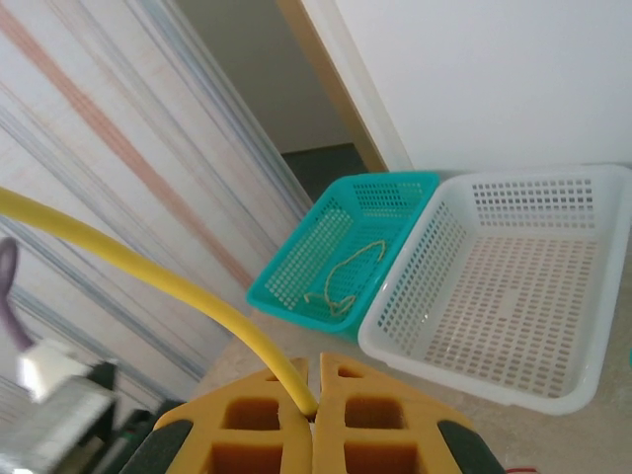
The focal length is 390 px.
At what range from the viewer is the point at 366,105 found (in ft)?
2.538

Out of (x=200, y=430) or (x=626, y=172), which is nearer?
(x=200, y=430)

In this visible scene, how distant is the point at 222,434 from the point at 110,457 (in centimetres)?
19.7

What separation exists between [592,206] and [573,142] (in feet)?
0.400

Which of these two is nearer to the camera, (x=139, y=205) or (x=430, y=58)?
(x=430, y=58)

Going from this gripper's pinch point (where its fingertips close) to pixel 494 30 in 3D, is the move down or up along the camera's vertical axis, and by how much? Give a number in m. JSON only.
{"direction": "up", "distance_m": 0.321}

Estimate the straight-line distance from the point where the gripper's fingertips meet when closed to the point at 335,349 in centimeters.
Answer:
59.2

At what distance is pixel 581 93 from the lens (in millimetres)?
539

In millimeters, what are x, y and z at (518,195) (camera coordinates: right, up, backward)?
(316, 61, -595)

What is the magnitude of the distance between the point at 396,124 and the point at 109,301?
651 mm

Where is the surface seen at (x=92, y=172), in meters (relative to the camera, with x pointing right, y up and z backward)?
(-0.398, 0.112, -0.695)

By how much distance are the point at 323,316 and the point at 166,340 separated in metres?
0.338

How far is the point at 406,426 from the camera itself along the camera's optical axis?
0.063 m

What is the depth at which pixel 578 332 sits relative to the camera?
47.1 cm

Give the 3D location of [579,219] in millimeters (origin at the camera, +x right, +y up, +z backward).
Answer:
(384, 22, -557)

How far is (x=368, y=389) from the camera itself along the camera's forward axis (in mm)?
74

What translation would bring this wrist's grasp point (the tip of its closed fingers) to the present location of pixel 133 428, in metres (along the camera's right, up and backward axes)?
(-0.106, -0.080, -0.132)

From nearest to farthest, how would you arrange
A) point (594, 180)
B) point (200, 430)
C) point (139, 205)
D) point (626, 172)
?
point (200, 430)
point (626, 172)
point (594, 180)
point (139, 205)

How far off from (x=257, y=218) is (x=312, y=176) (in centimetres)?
213.7

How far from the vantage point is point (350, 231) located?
0.867 meters

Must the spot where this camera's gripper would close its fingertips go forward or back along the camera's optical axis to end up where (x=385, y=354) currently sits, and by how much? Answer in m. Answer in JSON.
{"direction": "forward", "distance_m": 0.381}

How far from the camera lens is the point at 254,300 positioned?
693 mm

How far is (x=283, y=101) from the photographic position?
118.04 inches

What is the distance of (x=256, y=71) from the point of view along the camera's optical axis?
9.504 feet

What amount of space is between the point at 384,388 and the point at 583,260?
23.01 inches

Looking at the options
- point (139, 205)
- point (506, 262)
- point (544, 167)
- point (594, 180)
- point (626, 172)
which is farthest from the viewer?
point (139, 205)

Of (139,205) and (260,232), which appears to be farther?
(260,232)
